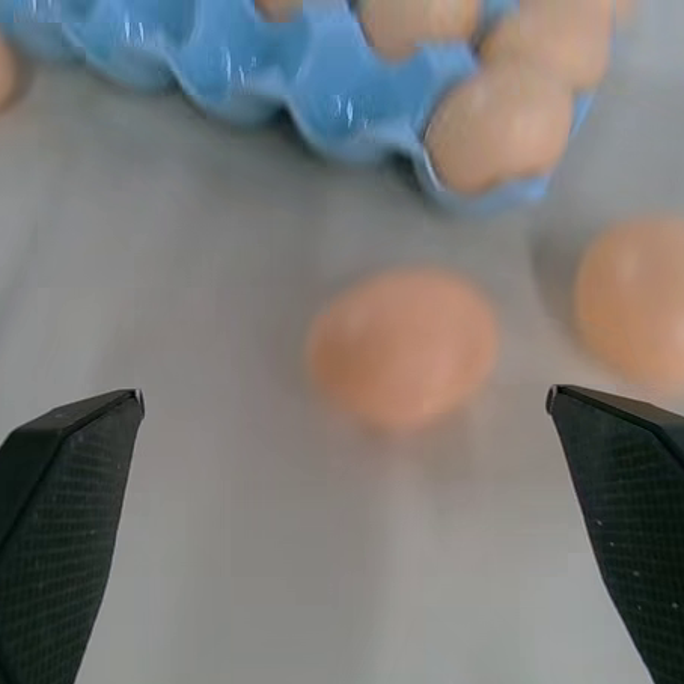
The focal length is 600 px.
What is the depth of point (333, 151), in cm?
21.2
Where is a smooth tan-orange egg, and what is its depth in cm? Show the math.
Location: (499, 130)
Edges: (425, 146), (571, 102)
Span in the image = sqrt((571 - 425)**2 + (146 - 102)**2) = 152 px
Physical span ~ 4.7 cm
Depth = focal length * physical span / span in the image = 600 * 4.7 / 152 = 18.6 cm
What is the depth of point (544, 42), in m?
0.203
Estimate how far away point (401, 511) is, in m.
0.152
